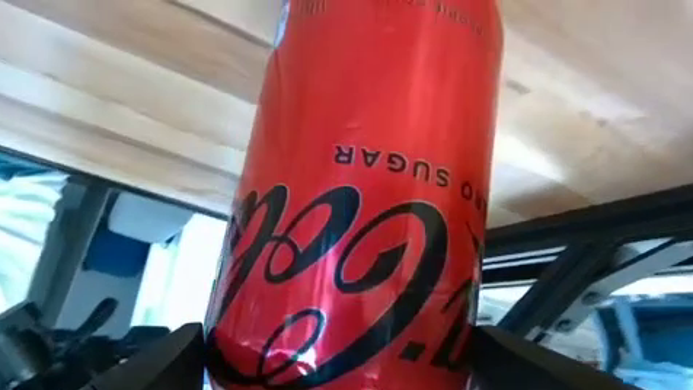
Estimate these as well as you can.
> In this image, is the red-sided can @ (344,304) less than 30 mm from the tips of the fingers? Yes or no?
yes
